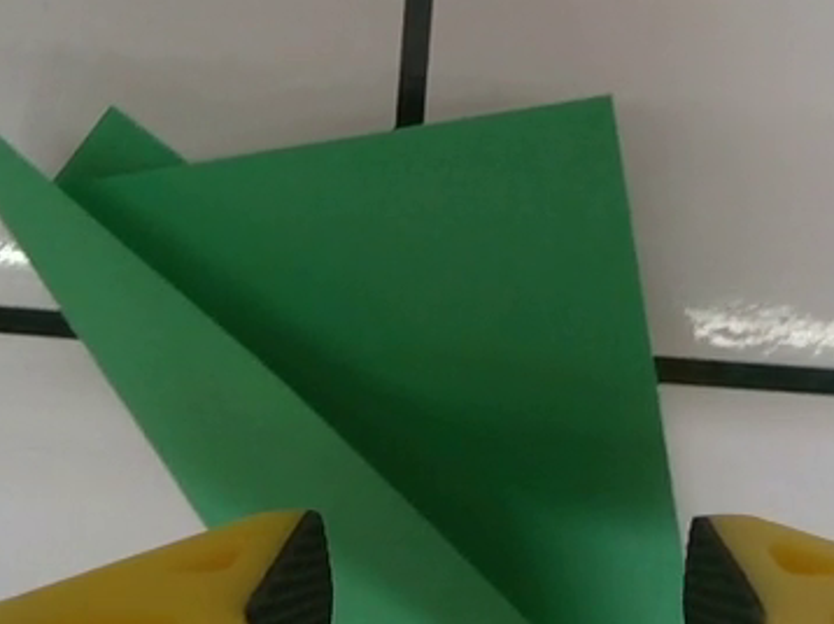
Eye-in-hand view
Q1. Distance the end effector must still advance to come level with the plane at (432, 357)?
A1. 2.7 cm

